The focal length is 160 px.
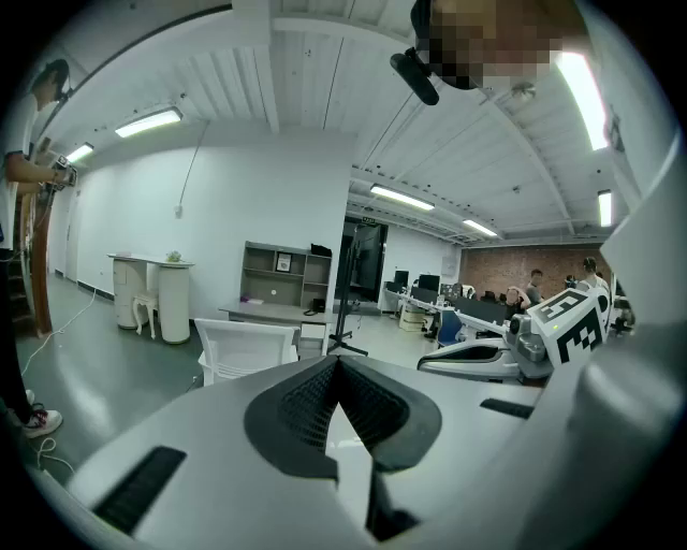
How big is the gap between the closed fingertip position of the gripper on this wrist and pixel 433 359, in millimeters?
116

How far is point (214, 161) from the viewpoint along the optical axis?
1398mm

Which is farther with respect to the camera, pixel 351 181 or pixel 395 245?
pixel 395 245

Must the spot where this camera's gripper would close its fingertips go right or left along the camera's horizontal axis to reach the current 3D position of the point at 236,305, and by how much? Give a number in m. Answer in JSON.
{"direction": "left", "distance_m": 0.972}

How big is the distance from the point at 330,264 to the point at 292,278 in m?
0.426

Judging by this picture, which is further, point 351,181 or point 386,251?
point 386,251

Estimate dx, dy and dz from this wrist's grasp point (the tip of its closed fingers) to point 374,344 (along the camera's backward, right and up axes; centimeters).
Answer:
(-247.8, 55.0, -112.4)

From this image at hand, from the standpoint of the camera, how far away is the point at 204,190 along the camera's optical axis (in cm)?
141.0

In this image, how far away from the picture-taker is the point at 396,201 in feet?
11.447

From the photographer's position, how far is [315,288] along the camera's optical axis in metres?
1.737

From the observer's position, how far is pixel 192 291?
1454 mm

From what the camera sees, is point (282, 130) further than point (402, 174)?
No

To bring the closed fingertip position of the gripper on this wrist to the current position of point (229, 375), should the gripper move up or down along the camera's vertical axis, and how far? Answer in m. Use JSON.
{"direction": "down", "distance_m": 0.485}

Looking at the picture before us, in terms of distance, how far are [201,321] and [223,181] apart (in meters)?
1.726

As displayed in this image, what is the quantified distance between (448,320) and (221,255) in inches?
111.79

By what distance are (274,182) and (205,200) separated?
2.737 ft

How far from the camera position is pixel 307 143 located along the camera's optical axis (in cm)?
161.9

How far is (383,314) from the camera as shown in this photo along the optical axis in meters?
4.624

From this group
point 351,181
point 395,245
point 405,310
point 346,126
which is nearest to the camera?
point 346,126

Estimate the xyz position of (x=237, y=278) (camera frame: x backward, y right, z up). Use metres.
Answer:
(-1.571, -1.112, -0.041)

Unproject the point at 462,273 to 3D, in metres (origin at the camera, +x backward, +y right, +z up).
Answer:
(-4.896, 4.232, 0.054)

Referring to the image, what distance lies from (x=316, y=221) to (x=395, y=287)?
10.062ft

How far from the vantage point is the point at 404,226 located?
4178 mm

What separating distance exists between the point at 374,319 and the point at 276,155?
3845 millimetres

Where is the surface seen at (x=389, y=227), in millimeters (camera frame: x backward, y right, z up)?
(-4230, 1313, 1308)

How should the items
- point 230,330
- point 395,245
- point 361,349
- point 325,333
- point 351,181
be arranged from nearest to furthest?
1. point 230,330
2. point 325,333
3. point 361,349
4. point 351,181
5. point 395,245

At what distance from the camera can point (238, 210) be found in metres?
1.522
